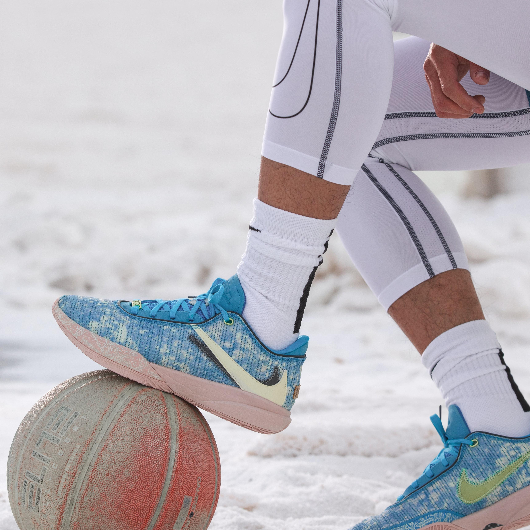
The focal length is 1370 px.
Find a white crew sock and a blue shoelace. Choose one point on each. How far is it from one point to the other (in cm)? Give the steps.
White crew sock: pixel (280, 270), depth: about 155.5 cm
Blue shoelace: pixel (186, 307), depth: about 158.2 cm
Difference in the image plane: about 11.7 cm
Depth difference = 158.2 - 155.5 = 2.7 cm
Distance = sqrt(difference in the image plane^2 + depth difference^2) = sqrt(11.7^2 + 2.7^2) = 12.0 cm
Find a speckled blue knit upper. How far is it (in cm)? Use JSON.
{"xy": [186, 341], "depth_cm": 157.2}
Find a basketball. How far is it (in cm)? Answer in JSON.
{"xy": [112, 476], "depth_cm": 158.2}
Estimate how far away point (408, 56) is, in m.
1.752
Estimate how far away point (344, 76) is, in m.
1.478
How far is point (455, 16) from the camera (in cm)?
149.1
